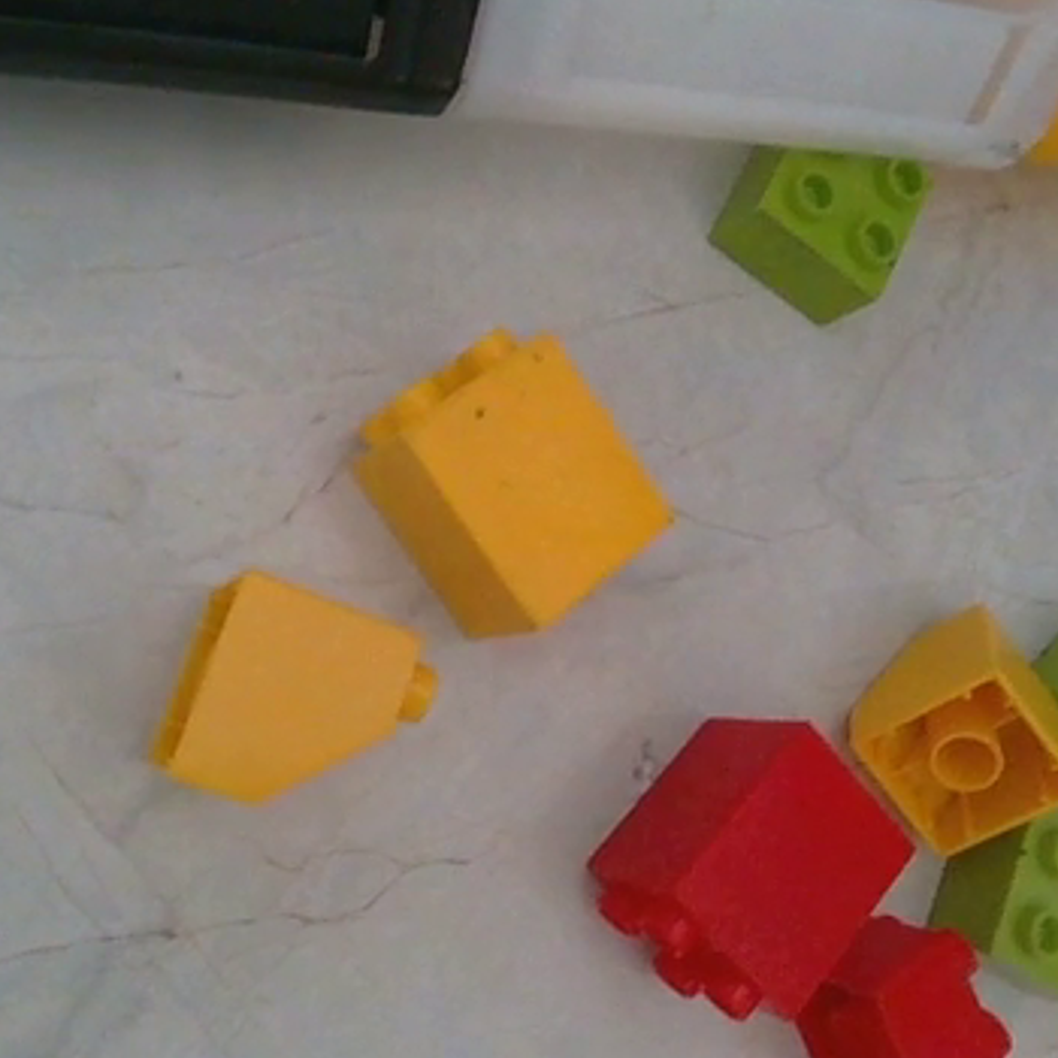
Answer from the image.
Q: Would you need to subtract from the single green brick @ 826,222's x-coordinate to reach the centre's x?
A: Yes
Q: To keep the single green brick @ 826,222 in the shot while discarding one half, right or left, which half goes?
A: Left
